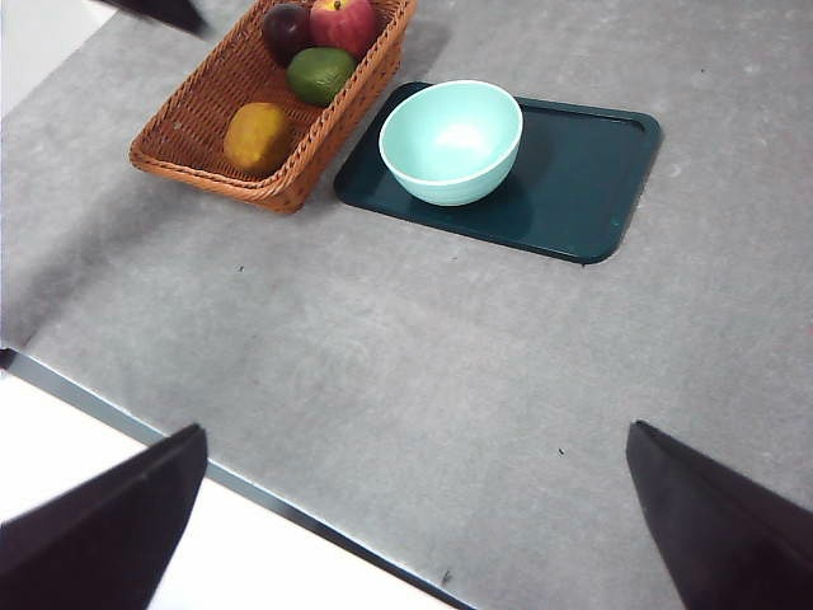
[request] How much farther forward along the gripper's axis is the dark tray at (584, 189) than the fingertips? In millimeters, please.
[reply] 379 mm
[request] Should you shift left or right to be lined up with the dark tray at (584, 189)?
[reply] right
